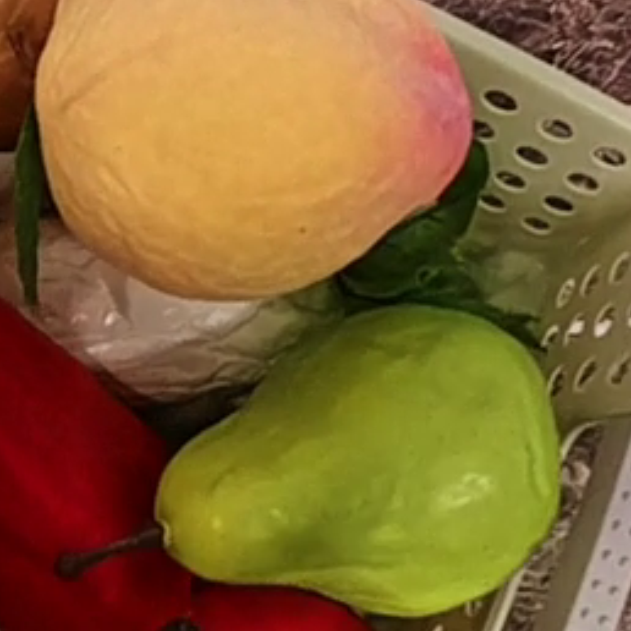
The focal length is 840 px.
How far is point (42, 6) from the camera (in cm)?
15.8
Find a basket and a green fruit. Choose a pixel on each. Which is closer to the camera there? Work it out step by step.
Basket: at (597, 196), depth ≈ 21.4 cm
Green fruit: at (380, 478), depth ≈ 14.4 cm
Compare the depths: 14.4 < 21.4
Answer: green fruit
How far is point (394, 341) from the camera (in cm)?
16.5
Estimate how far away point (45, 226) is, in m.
0.173
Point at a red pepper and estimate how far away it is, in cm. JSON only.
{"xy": [37, 468], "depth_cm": 12.9}
